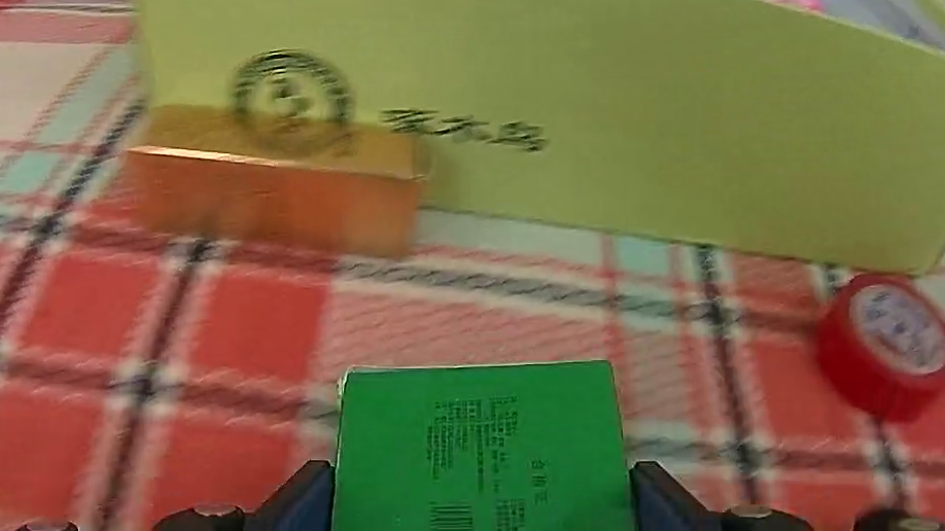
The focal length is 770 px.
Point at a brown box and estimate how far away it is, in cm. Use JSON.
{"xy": [203, 172], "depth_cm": 19.8}
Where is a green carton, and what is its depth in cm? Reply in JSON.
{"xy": [483, 521], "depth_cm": 13.2}
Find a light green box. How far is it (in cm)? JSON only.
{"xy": [581, 94], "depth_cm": 20.5}
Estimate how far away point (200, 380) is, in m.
0.18
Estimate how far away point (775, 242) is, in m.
0.24
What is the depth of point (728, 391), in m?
0.20
